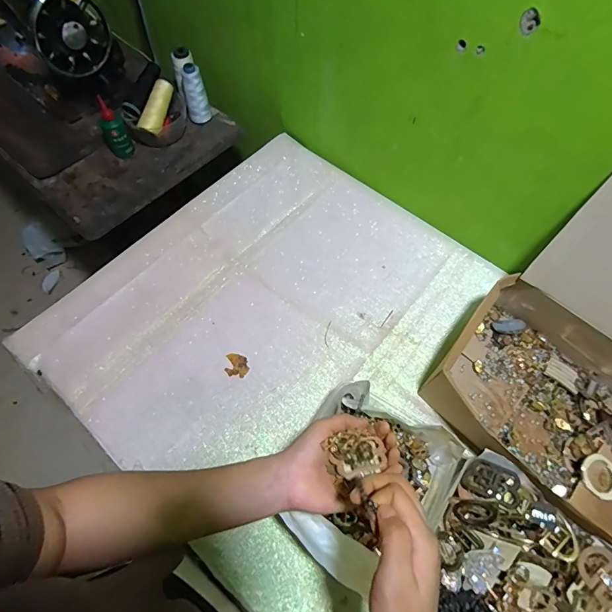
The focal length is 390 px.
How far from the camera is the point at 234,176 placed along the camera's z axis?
0.72 metres

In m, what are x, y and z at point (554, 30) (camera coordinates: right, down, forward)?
(0.253, -0.281, 0.384)

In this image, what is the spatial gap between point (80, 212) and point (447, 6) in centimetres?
66.0

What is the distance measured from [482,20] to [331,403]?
0.48m

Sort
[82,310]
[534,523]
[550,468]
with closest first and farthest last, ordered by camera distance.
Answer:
[534,523] < [550,468] < [82,310]

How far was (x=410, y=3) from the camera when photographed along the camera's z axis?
1.469 feet

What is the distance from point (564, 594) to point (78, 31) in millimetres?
1037

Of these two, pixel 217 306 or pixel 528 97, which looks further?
pixel 217 306

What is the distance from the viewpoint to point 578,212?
45.7cm

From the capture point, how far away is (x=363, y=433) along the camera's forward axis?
1.329 feet

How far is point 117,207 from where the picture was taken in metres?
0.70

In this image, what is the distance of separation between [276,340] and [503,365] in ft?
1.09

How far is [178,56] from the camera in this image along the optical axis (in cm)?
70.6

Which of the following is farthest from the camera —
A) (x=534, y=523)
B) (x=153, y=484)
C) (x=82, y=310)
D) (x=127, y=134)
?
(x=127, y=134)

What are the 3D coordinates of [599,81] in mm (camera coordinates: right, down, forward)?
(306, -234, 395)

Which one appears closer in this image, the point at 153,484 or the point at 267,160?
the point at 153,484

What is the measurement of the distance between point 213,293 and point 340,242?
0.766ft

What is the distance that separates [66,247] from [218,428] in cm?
122.2

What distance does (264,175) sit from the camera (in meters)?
0.72

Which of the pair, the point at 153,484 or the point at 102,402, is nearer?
the point at 153,484

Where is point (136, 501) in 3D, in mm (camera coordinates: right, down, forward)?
(-143, 164, 334)

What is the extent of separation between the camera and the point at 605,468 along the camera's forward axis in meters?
0.49

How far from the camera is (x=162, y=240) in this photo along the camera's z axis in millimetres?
657
